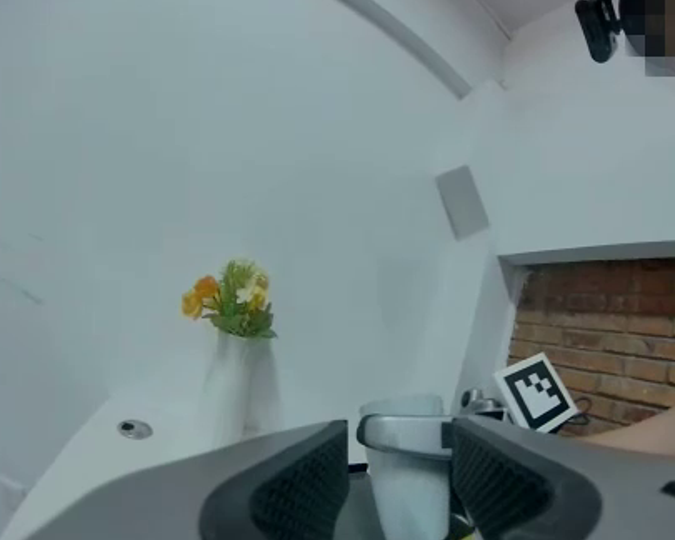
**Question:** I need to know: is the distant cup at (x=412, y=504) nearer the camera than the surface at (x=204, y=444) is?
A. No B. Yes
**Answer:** B.

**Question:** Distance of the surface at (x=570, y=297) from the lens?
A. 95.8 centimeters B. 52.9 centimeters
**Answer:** B.

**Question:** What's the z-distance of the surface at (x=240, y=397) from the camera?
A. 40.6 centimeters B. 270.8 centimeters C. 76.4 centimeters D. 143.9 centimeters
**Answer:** A.

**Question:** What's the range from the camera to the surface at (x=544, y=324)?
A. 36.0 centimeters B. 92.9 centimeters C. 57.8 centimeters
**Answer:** C.

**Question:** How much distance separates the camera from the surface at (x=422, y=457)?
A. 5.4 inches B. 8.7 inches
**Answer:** A.

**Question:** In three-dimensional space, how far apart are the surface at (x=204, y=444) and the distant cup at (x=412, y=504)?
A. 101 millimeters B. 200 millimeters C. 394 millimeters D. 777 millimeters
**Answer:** C.

